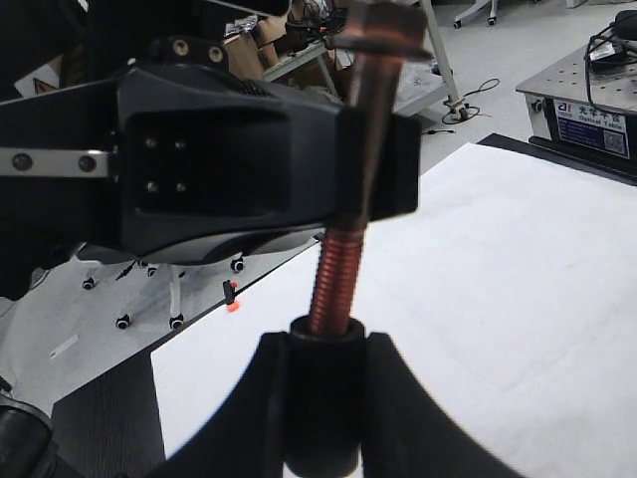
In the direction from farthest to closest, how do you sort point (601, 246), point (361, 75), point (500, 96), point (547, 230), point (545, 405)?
point (500, 96) → point (547, 230) → point (601, 246) → point (545, 405) → point (361, 75)

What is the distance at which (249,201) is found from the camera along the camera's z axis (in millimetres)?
112

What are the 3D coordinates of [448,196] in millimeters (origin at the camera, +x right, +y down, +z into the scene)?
(176, -32, 695)

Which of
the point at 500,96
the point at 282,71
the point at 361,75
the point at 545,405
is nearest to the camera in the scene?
the point at 361,75

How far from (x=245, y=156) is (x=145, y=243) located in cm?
4.3

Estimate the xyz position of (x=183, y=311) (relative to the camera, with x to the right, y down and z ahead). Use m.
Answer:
(-0.648, 0.425, 2.270)

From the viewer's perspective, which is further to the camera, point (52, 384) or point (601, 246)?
point (52, 384)

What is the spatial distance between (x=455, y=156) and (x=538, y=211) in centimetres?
21.3

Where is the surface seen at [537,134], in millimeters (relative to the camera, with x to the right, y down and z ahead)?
(335, -132, 772)

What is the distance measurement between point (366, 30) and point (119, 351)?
242.8 cm

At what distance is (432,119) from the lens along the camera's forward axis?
2397 millimetres

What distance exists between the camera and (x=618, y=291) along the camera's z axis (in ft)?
1.481

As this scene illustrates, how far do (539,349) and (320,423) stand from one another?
1.280 feet

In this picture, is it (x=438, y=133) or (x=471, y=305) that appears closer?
(x=471, y=305)

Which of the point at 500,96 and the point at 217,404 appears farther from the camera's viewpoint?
the point at 500,96

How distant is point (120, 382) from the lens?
0.690 meters

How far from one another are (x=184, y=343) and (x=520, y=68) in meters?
2.289

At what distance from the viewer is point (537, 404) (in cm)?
40.0

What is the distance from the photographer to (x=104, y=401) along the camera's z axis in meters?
0.672

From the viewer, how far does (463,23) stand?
3463mm

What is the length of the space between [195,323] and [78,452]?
0.212 m

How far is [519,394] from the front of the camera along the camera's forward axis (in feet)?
1.361

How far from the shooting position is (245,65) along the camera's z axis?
76.08 inches
